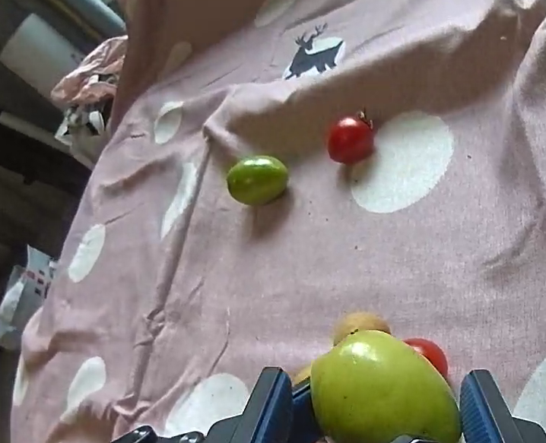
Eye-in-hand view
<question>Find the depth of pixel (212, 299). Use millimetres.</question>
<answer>312</answer>
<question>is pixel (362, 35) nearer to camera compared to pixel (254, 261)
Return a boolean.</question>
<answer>false</answer>
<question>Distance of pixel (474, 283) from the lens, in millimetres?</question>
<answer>193</answer>
